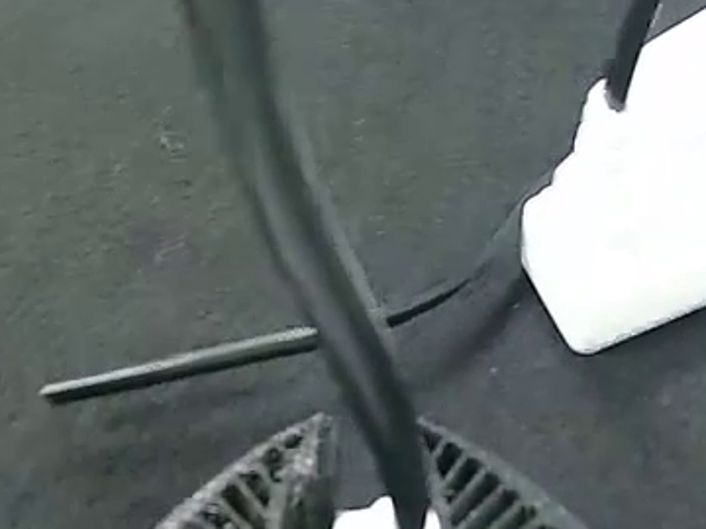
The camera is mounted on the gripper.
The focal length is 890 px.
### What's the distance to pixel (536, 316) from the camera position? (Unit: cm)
18.6 cm.

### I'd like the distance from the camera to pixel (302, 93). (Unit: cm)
23.3 cm.

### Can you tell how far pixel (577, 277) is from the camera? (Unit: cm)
17.0 cm.

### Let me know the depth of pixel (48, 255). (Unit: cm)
20.7 cm.

